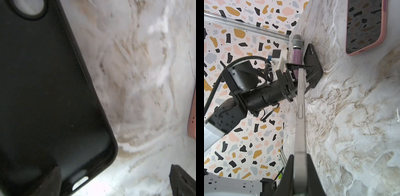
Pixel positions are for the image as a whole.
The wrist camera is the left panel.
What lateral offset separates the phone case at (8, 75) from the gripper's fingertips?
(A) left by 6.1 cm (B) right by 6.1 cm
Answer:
A
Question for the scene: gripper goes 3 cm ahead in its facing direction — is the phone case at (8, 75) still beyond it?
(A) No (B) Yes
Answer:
A
